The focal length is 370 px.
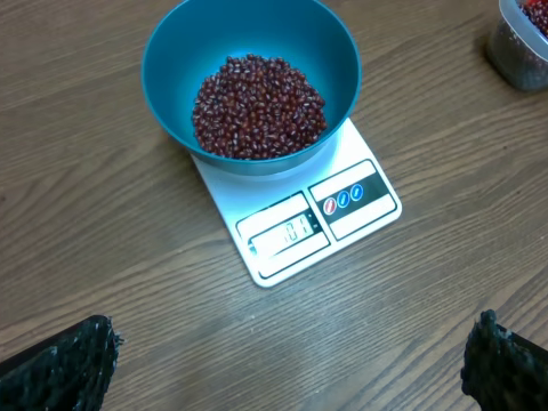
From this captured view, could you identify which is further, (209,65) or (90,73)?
(90,73)

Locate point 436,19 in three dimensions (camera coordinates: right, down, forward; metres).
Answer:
(0.198, -0.225, 0.436)

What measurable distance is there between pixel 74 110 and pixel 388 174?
1.072ft

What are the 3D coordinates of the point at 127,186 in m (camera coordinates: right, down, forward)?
(-0.139, -0.018, 0.363)

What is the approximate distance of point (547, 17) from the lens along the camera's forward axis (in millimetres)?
367

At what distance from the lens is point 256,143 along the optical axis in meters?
0.32

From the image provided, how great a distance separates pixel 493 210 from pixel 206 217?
0.920 ft

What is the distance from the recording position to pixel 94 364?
0.294 feet

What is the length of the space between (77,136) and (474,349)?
0.39 metres

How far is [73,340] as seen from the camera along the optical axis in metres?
0.08

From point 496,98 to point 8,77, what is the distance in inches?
20.76

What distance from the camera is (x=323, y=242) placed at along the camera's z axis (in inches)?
12.86

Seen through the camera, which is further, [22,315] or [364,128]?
[364,128]

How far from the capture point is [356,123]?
0.39 meters

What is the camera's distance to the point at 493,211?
1.156 ft

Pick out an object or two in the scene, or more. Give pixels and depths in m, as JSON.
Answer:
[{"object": "bowl", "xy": [159, 91], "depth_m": 0.295}, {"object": "scale", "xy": [319, 217], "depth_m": 0.332}]

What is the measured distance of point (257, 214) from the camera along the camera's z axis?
33.0 cm
